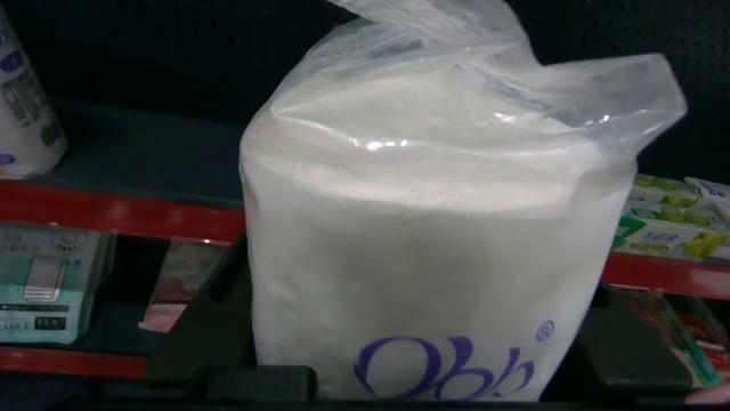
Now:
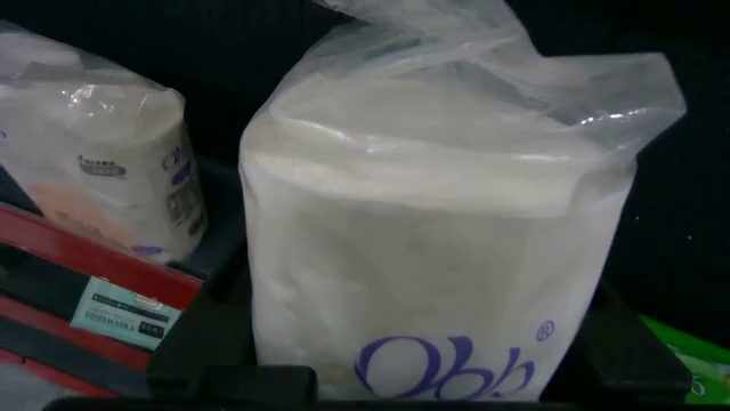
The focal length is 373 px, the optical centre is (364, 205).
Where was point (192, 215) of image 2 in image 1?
[40, 119]
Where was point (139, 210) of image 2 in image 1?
out of view
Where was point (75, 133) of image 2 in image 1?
out of view
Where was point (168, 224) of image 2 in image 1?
[11, 122]
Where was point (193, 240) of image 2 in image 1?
[50, 152]
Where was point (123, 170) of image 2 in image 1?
out of view
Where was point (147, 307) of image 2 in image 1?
[40, 301]
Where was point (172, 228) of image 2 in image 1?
[18, 129]
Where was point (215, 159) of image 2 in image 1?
[73, 101]
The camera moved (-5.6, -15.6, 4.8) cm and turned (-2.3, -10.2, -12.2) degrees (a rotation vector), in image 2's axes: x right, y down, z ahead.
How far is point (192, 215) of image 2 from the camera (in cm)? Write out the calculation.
Same point in image 1: (40, 119)
Lens distortion: small
With the camera's turn undone = (40, 119) rotated by (2.3, 10.2, 12.2) degrees = (161, 61)
Shift in y = 61 − 215 = -154 px
Pixels from centre = 61 − 205 = -144 px
Depth = (focal length × move down − pixels from centre × move ahead) / shift = (373 × (-15.6) − (-144) × 4.8) / (-154) = (-5818.8 − (-691.2)) / (-154) = -5127.6 / (-154) = 33.3 cm
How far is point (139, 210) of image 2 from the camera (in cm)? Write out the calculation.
Same point in image 1: out of view, so can't triangulate
Depth by eye ≈ 28.3 cm
